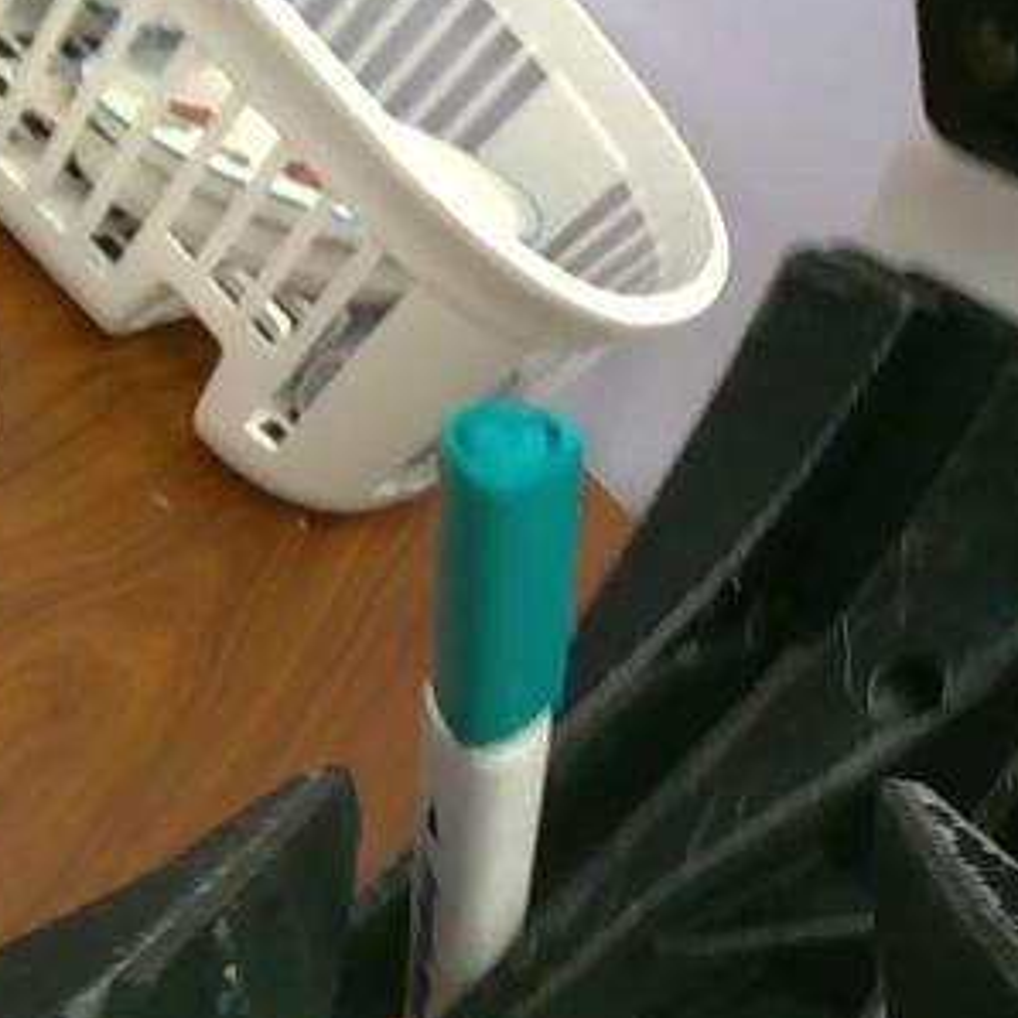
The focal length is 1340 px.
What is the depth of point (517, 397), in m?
0.56
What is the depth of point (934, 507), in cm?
16.1
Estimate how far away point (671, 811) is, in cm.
15.4
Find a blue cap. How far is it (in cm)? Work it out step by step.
Position in the image: (510, 459)
Edge pixels: (437, 573), (570, 578)
Span in the image = √((570 − 437)² + (578 − 573)²) = 133 px
Physical span ≈ 1.1 cm
Distance from the camera = focal length × physical span ÷ span in the image = 1340 × 1.1 ÷ 133 = 11.1 cm
